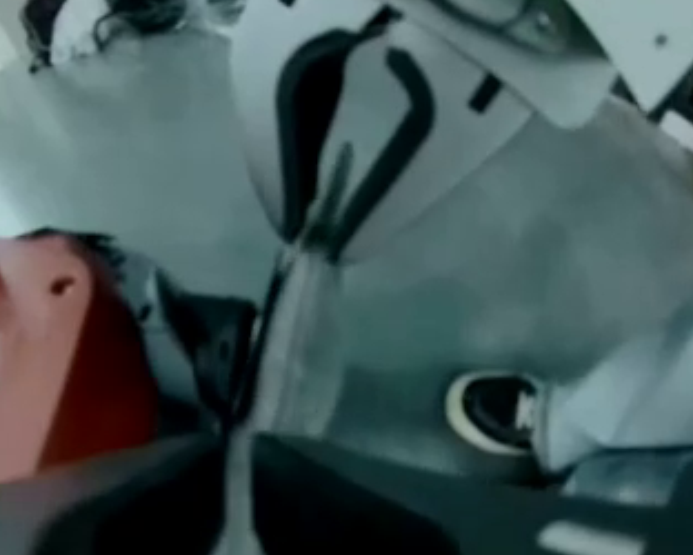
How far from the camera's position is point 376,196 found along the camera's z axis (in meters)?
0.118

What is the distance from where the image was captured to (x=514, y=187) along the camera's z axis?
2.590 feet

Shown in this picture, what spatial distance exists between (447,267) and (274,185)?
56.8 cm

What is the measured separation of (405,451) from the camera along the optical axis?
0.472 meters

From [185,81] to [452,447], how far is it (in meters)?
1.282

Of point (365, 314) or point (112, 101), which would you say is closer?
point (365, 314)

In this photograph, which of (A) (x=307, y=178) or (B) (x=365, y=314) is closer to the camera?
(A) (x=307, y=178)

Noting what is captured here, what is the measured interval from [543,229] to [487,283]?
21.7 centimetres

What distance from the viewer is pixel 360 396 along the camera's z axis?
1.664 ft

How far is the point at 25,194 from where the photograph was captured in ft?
2.203

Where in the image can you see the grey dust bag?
(292,345)

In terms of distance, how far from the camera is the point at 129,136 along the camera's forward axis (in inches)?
31.93

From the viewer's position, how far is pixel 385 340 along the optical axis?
558 millimetres

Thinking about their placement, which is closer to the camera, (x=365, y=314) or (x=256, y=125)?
(x=256, y=125)

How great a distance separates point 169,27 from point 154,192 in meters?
1.256

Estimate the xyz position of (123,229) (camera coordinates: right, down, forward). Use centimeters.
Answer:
(-48.9, -11.0, 62.9)

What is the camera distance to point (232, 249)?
24.60 inches

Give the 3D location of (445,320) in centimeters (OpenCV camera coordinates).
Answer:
(16.9, 7.2, 59.1)
